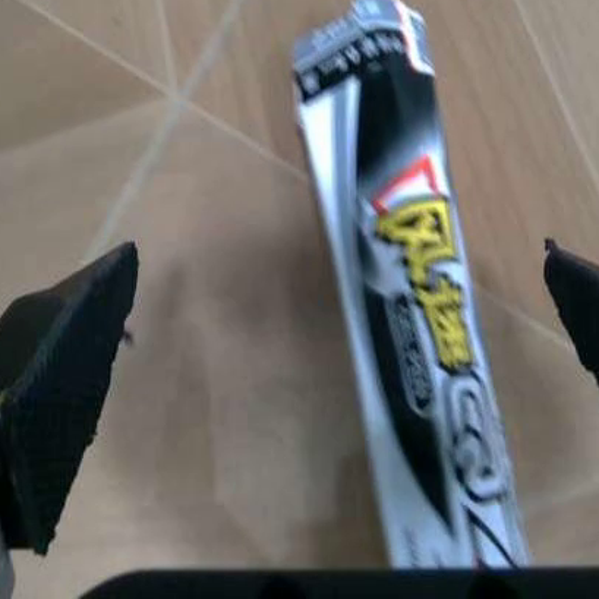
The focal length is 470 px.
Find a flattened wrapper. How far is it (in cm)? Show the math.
Pixel: (412, 293)
Edge pixels: (341, 298), (469, 273)
Apparent span = sqrt((469 - 341)^2 + (298 - 273)^2) = 130 px
True span: about 3.6 cm
Distance = focal length * true span / apparent span = 470 * 3.6 / 130 = 13.0 cm
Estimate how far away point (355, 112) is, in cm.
14.5
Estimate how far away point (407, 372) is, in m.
0.12
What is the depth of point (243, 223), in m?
0.17
